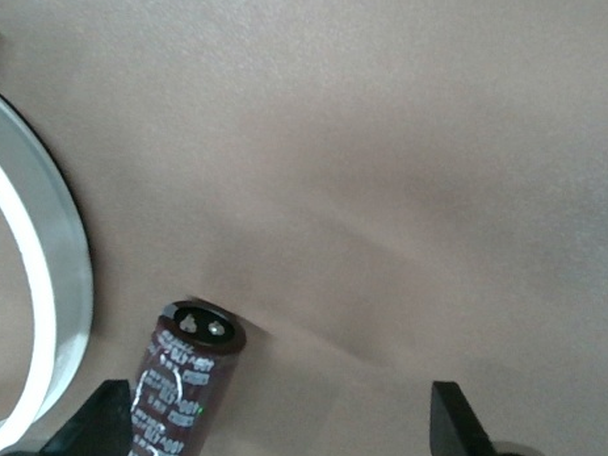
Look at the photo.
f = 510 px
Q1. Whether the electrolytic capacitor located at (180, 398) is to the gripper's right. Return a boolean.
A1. False

